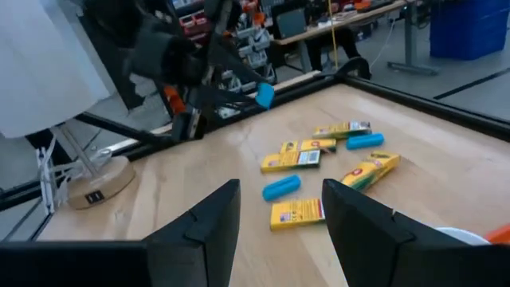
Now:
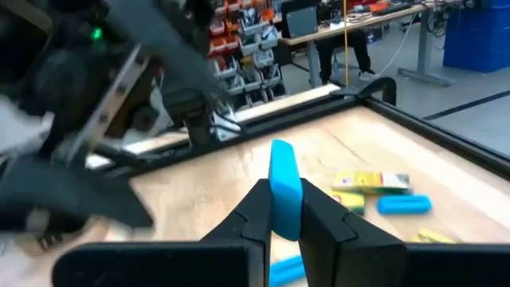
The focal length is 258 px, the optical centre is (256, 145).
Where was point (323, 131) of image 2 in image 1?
[307, 104]
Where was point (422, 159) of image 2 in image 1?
[383, 113]
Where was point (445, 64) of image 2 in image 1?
[431, 55]
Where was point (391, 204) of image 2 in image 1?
[355, 141]
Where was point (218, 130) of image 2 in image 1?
[221, 110]
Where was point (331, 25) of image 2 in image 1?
[319, 24]
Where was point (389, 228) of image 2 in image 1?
[352, 156]
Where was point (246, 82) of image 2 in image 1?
[243, 83]
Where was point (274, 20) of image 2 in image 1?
[266, 24]
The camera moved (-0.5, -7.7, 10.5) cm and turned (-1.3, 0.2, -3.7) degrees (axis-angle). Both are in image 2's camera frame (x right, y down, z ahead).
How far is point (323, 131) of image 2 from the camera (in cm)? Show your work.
Match in image 1: (307, 104)
Lens distortion: small
With the camera's turn undone = (307, 104) rotated by (1.3, -0.2, 3.7) degrees = (309, 101)
Parallax in y = 101 - 131 = -30 px
Pixels from centre = 101 - 145 = -44 px
Depth = (focal length · move down - pixels from centre · move ahead) / parallax = (258 · (-7.7) - (-44) · 10.5) / (-30) = (-1986.6 - (-462)) / (-30) = -1524.6 / (-30) = 50.8 cm
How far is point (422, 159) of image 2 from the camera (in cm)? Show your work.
Match in image 1: (383, 113)
Lens distortion: small
With the camera's turn undone = (383, 113) rotated by (1.3, -0.2, 3.7) degrees = (384, 115)
Parallax in y = 115 - 159 = -44 px
Pixels from centre = 115 - 145 = -30 px
Depth = (focal length · move down - pixels from centre · move ahead) / parallax = (258 · (-7.7) - (-30) · 10.5) / (-44) = (-1986.6 - (-315)) / (-44) = -1671.6 / (-44) = 38.0 cm
